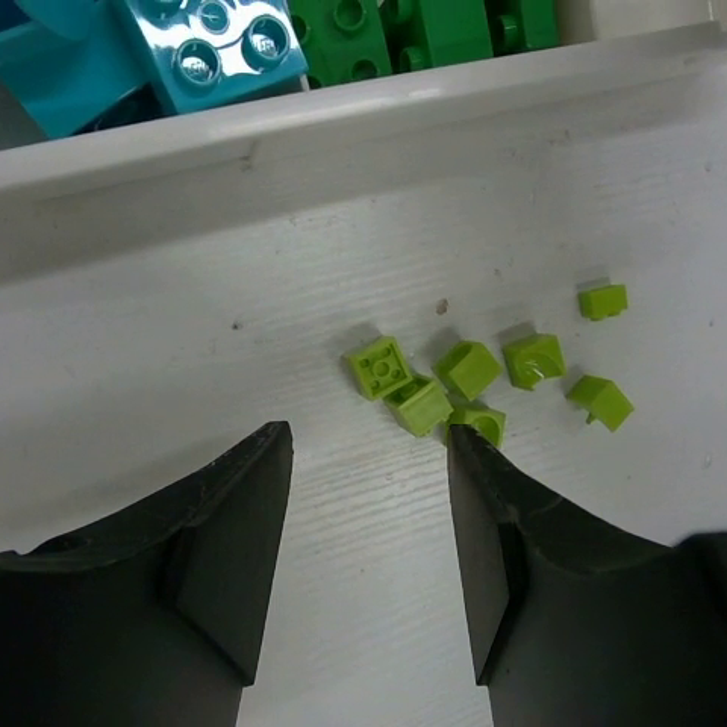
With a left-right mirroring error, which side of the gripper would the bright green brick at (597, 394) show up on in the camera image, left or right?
left
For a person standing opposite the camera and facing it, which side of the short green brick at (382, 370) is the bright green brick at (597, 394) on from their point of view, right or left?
left
